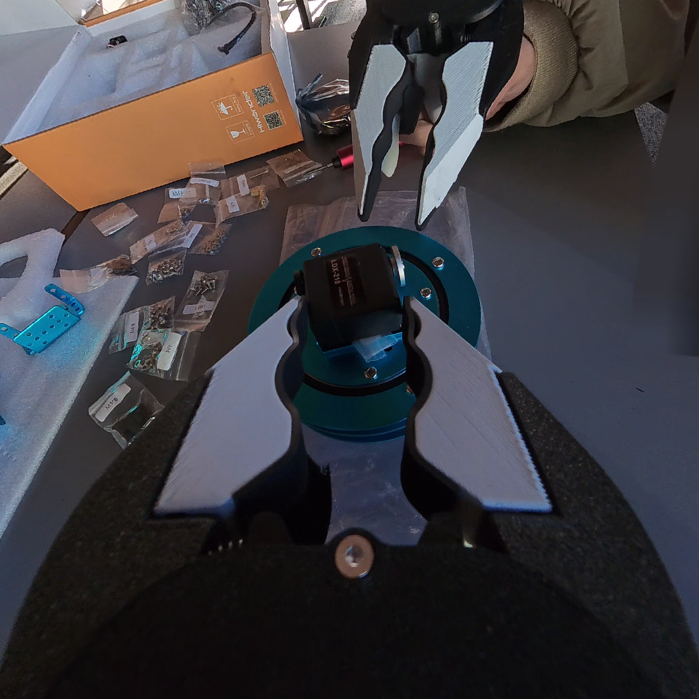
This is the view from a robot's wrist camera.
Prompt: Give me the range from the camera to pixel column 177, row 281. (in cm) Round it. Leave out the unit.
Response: 33

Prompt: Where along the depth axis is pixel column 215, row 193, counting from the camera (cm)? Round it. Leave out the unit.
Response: 38

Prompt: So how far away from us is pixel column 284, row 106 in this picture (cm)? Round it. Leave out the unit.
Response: 35

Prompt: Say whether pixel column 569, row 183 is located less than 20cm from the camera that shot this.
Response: no

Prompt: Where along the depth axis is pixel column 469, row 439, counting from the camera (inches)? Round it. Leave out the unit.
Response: 3

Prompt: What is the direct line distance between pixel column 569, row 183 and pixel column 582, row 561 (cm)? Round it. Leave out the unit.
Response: 32

